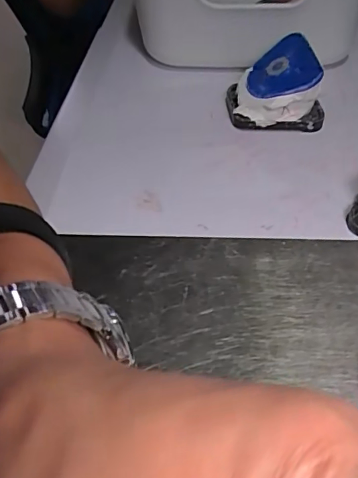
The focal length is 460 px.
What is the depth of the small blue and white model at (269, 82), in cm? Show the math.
Edge pixels: (292, 33), (292, 129)
True size ≈ 7.2 cm
Size in the image = 129 − 33 = 96 px
Distance from the camera = focal length × true size / size in the image = 460 × 7.2 / 96 = 34.5 cm
